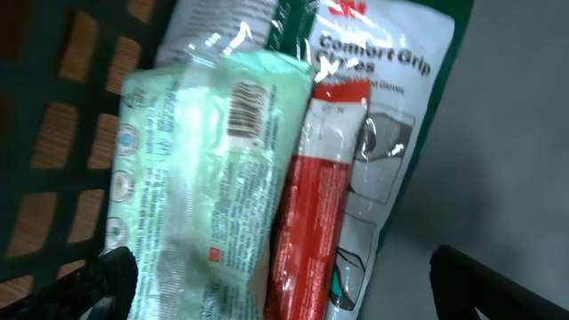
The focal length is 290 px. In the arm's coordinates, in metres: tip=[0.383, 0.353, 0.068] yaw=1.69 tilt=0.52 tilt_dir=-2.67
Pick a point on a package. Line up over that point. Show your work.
Package: at (315, 194)
Spot straight below the gripper: (292, 246)
Offset right in the picture ≈ 0.009 m
Offset up in the picture ≈ 0.021 m
Picture right, in the arm's axes = (cos(yaw), sin(yaw)) = (cos(1.69), sin(1.69)) = (-0.119, 0.993)
Picture up, in the arm's axes = (-sin(yaw), cos(yaw)) = (-0.993, -0.119)
Move = offset right × picture right + offset up × picture up = 0.009 × (-0.119, 0.993) + 0.021 × (-0.993, -0.119) = (-0.022, 0.006) m
Goal = tip + move = (0.383, 0.353) + (-0.022, 0.006) = (0.361, 0.359) m
Length of the move = √((-0.022)² + 0.006²) = 0.023 m
Lined up before the move (within 0.02 m)? 0.023 ≥ 0.02, so no
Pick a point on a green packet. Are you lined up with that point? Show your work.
Green packet: at (212, 111)
Spot straight below the gripper: (292, 246)
Offset right in the picture ≈ -0.031 m
Offset up in the picture ≈ 0.053 m
Picture right, in the arm's axes = (cos(yaw), sin(yaw)) = (cos(1.69), sin(1.69)) = (-0.119, 0.993)
Picture up, in the arm's axes = (-sin(yaw), cos(yaw)) = (-0.993, -0.119)
Move = offset right × picture right + offset up × picture up = -0.031 × (-0.119, 0.993) + 0.053 × (-0.993, -0.119) = (-0.049, -0.037) m
Goal = tip + move = (0.383, 0.353) + (-0.049, -0.037) = (0.334, 0.316) m
Length of the move = √((-0.049)² + (-0.037)²) = 0.061 m
Lined up (within 0.02 m)? 0.061 ≥ 0.02, so no
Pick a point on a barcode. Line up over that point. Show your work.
Barcode: at (247, 97)
Spot straight below the gripper: (292, 246)
Offset right in the picture ≈ -0.017 m
Offset up in the picture ≈ 0.058 m
Picture right, in the arm's axes = (cos(yaw), sin(yaw)) = (cos(1.69), sin(1.69)) = (-0.119, 0.993)
Picture up, in the arm's axes = (-sin(yaw), cos(yaw)) = (-0.993, -0.119)
Move = offset right × picture right + offset up × picture up = -0.017 × (-0.119, 0.993) + 0.058 × (-0.993, -0.119) = (-0.056, -0.024) m
Goal = tip + move = (0.383, 0.353) + (-0.056, -0.024) = (0.327, 0.329) m
Length of the move = √((-0.056)² + (-0.024)²) = 0.061 m
Lined up before the move (within 0.02 m)? 0.061 ≥ 0.02, so no
